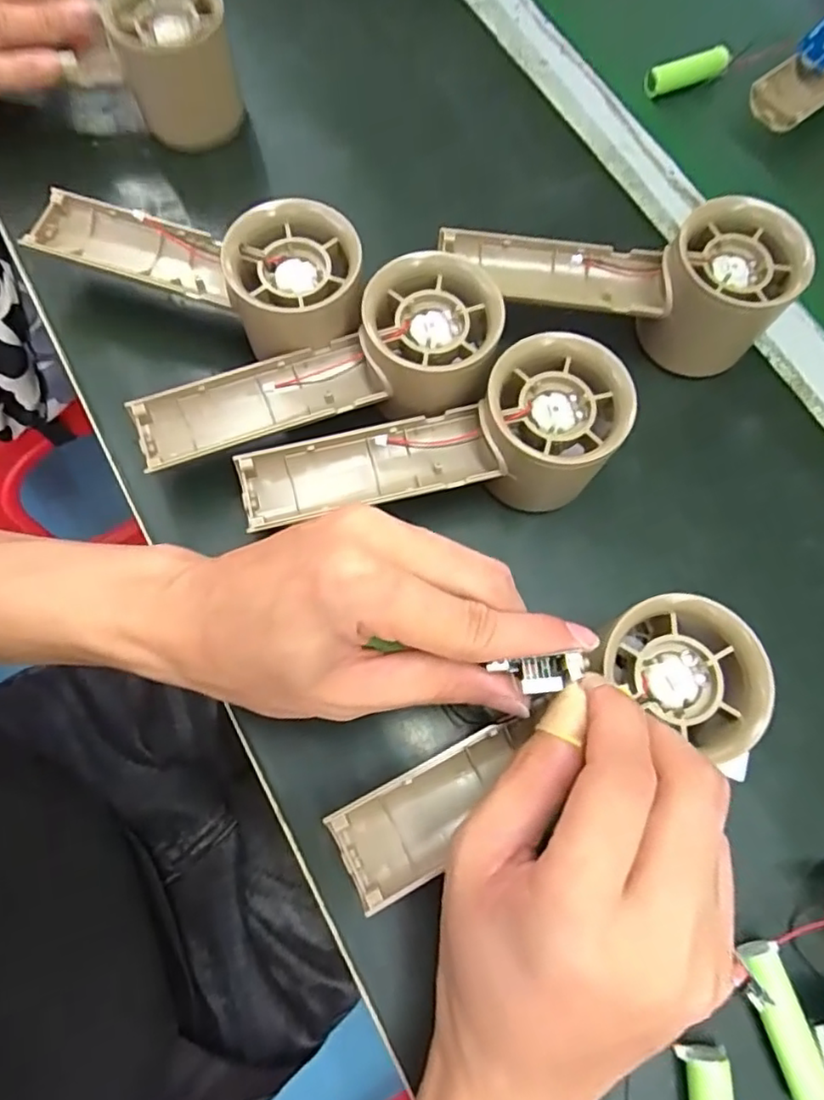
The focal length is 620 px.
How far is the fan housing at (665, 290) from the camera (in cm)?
28.9
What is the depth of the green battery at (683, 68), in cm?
36.6
